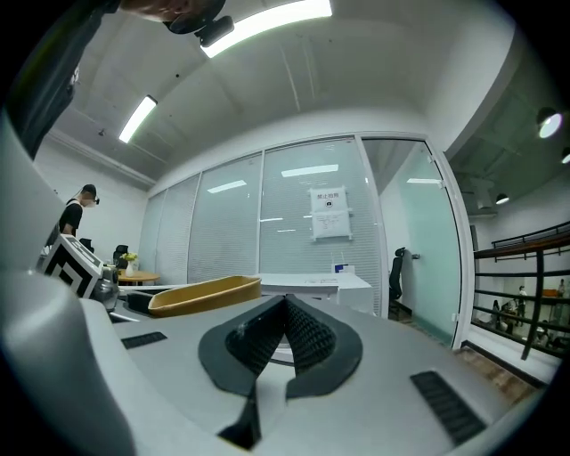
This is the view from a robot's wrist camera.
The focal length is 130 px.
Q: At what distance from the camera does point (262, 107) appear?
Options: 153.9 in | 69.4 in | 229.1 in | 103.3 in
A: 69.4 in
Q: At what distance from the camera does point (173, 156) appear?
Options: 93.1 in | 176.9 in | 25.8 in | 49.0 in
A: 93.1 in
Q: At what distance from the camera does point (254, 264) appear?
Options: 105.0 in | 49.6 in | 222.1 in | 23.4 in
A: 49.6 in
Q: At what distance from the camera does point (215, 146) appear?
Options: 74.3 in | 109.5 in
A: 74.3 in
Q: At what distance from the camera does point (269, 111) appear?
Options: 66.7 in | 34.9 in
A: 66.7 in
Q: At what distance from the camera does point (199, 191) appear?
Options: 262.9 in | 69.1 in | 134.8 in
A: 69.1 in
